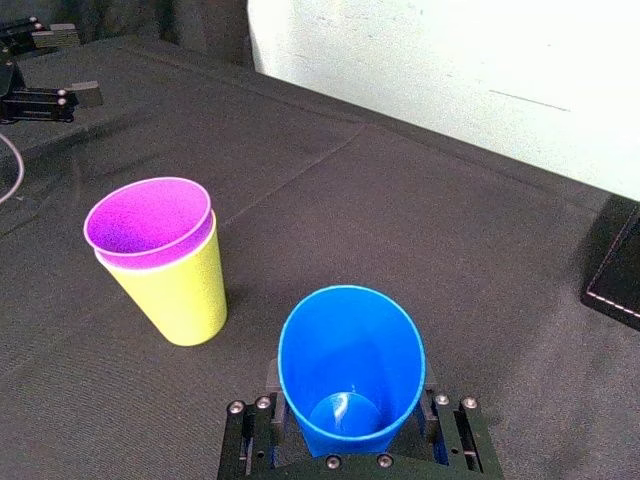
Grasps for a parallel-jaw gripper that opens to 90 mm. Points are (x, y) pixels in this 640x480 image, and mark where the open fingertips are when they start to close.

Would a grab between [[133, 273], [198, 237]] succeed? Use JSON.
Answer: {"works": false, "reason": "too_narrow"}

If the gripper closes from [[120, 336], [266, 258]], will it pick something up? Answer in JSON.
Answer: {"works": false, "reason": "slips"}

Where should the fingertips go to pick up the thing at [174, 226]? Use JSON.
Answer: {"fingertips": [[87, 282], [235, 226]]}

